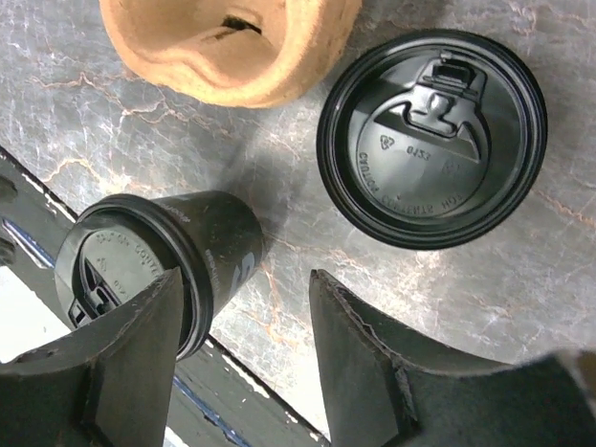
Query: How wide is the black lid seen at x=430, y=141, so I know how far to open the claw?
Result: ~9.2 centimetres
Query: how far away is the black lid seen at x=430, y=141 from the camera in this shot
Result: ~18.3 centimetres
